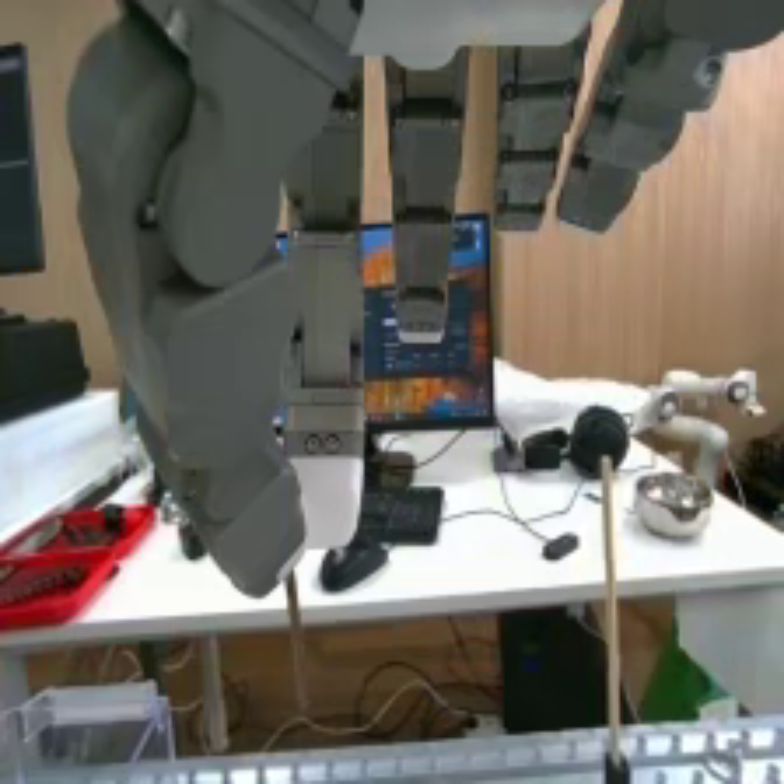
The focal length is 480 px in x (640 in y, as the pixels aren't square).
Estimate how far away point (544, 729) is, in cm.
80.1
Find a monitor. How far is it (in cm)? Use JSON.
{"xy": [19, 211], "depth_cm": 89.5}
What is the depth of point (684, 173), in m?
2.466
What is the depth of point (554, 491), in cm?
89.5
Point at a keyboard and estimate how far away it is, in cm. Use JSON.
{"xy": [411, 516], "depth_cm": 80.9}
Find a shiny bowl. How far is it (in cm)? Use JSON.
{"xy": [666, 505], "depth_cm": 71.8}
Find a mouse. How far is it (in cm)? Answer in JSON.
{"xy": [341, 568], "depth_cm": 65.8}
